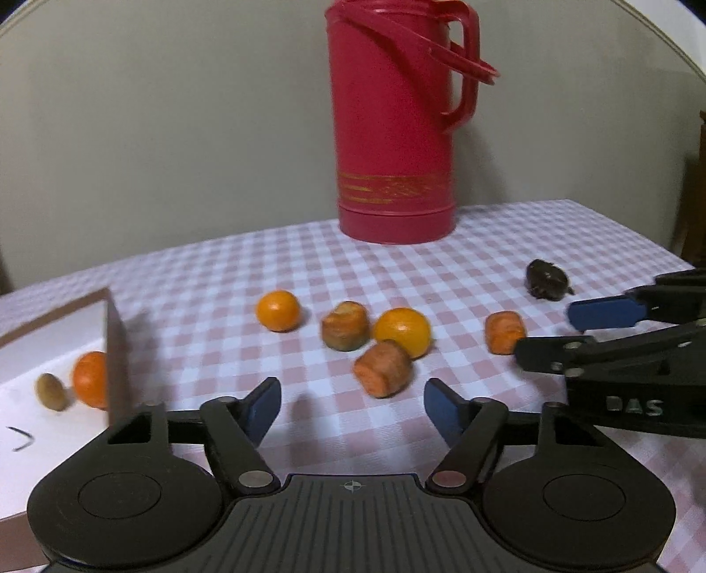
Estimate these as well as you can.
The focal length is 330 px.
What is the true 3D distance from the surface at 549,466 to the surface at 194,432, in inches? 3.8 in
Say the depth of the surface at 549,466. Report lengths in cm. 5.8 cm
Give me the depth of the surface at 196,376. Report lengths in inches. 8.1 in
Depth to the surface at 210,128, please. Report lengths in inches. 15.2 in
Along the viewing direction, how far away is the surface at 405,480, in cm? 6.1 cm
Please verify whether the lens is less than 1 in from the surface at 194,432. no
